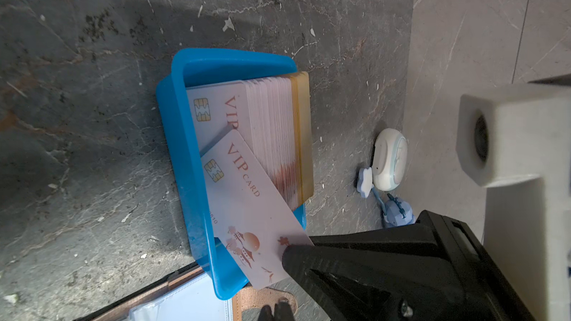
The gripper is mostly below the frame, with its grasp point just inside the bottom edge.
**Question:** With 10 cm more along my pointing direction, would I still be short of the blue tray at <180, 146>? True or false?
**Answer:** false

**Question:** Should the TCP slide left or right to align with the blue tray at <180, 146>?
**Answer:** left

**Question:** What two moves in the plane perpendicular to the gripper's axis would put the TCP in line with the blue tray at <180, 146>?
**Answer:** left by 4.9 cm and up by 4.9 cm

